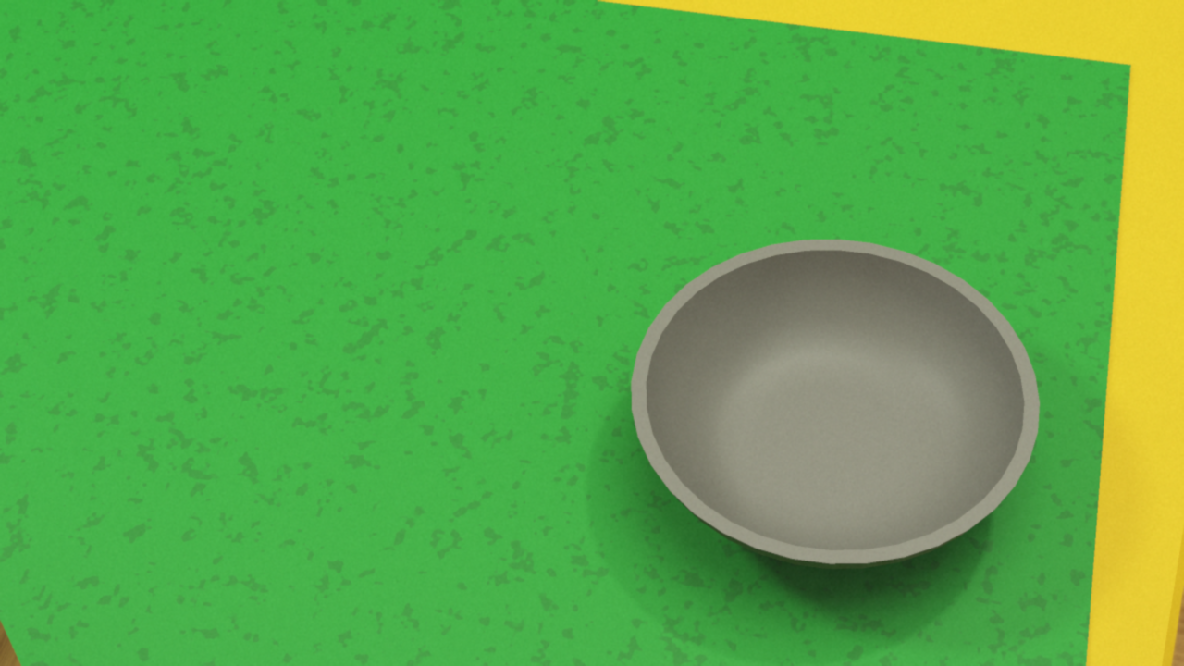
(1) Need depth of the bowl seen at [834, 402] from the camera.
a: 0.75 m b: 1.24 m c: 0.46 m
Solution: c: 0.46 m
(2) The surface at [880, 395] is how far from the camera?
a: 0.46 m b: 0.76 m
Solution: a: 0.46 m
(3) Give me the range from the camera to the surface at [581, 517].
a: 0.45 m b: 0.32 m
Solution: a: 0.45 m
(4) what depth is the surface at [759, 514] at
a: 0.10 m b: 0.21 m c: 0.44 m d: 0.94 m
Solution: c: 0.44 m
(5) Work out how far the surface at [878, 297] is from the surface at [553, 196].
a: 0.04 m b: 0.08 m c: 0.16 m
Solution: b: 0.08 m
(6) Let me know the depth of the surface at [878, 297].
a: 0.23 m b: 0.46 m
Solution: b: 0.46 m
(7) What is the distance between the camera and the surface at [886, 410]?
a: 0.11 m b: 0.23 m c: 0.46 m d: 0.92 m
Solution: c: 0.46 m
